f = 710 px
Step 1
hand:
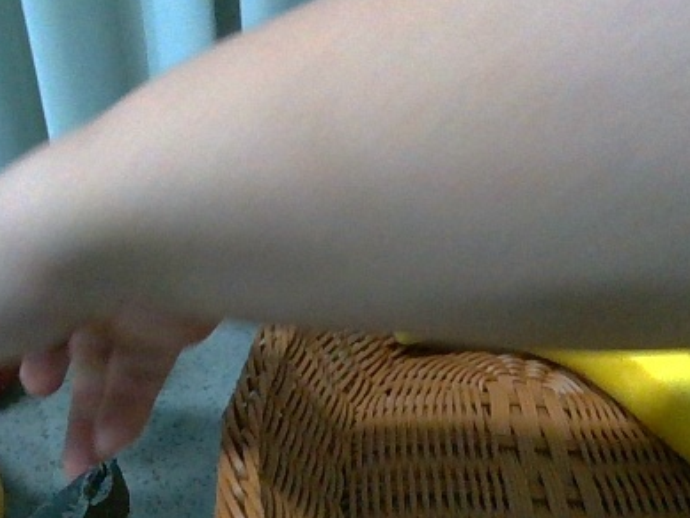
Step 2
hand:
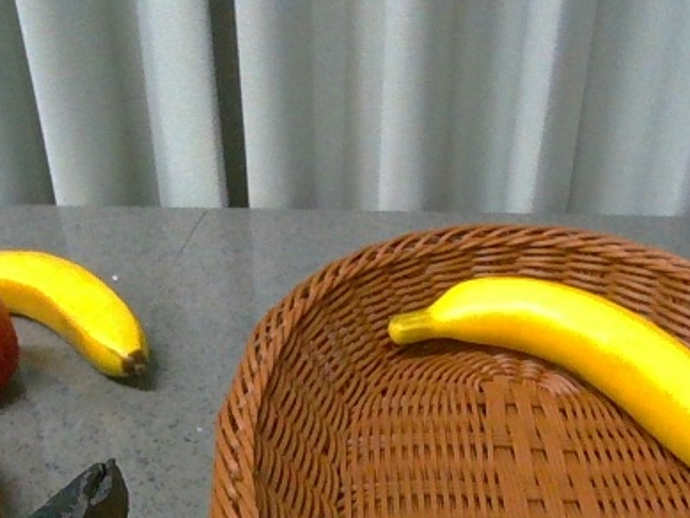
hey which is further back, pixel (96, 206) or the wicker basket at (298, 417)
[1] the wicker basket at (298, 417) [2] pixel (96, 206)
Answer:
2
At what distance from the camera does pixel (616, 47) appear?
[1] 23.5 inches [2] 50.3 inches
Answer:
1
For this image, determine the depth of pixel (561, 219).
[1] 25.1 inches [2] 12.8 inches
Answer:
1
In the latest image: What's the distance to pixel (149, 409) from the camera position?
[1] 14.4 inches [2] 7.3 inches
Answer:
1
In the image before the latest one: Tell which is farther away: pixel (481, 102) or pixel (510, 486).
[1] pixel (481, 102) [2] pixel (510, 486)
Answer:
2
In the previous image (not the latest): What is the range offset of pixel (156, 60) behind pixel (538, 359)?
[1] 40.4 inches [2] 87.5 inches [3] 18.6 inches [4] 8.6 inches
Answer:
4
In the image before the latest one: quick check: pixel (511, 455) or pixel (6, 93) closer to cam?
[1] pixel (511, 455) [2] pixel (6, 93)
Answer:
1
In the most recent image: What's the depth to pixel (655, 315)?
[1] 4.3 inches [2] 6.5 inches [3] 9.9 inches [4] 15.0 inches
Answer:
4
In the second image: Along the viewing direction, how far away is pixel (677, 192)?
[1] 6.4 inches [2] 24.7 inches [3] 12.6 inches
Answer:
2
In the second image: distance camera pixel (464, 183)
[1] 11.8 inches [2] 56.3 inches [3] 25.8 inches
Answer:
3
